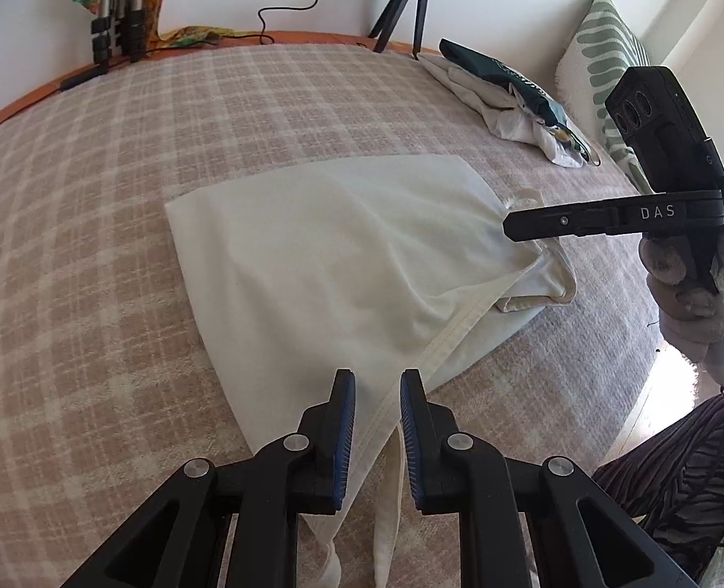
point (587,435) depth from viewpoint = 17.8 cm.
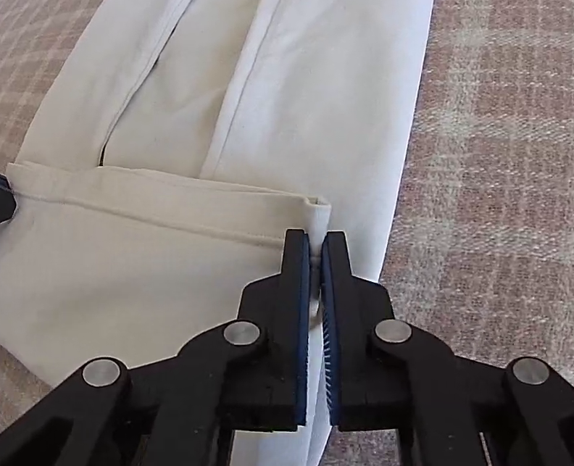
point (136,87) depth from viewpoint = 20.2 cm.
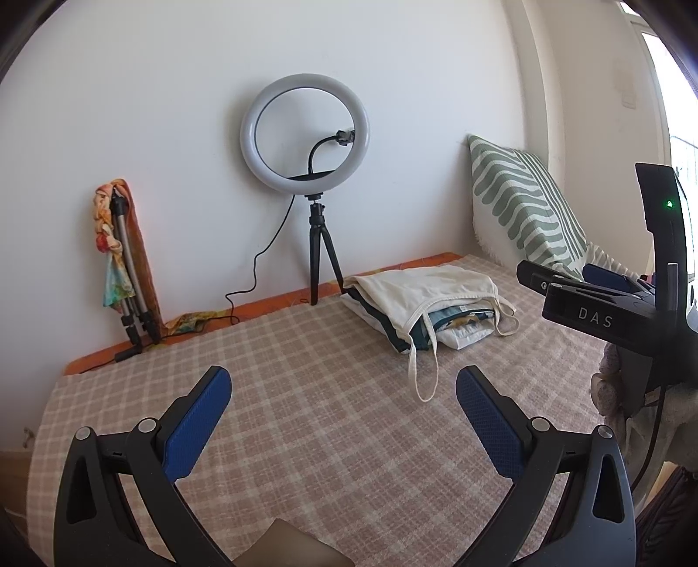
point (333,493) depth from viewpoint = 19.9 cm.
